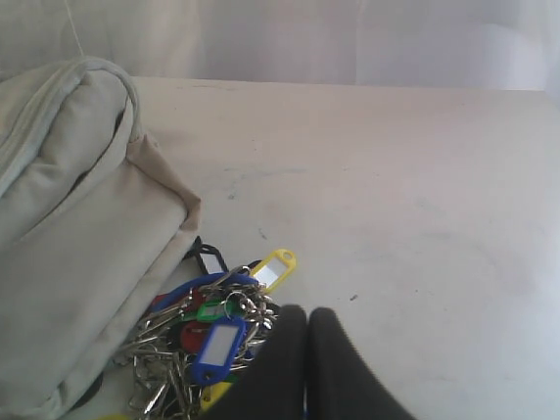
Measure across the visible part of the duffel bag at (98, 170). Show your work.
Real size ≈ 18.5 cm
Endpoints: (98, 58), (98, 375)
Size in pixels = 375 − 58 = 317 px
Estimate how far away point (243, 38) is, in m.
0.725
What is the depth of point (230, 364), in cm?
27.4
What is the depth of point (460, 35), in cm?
69.0
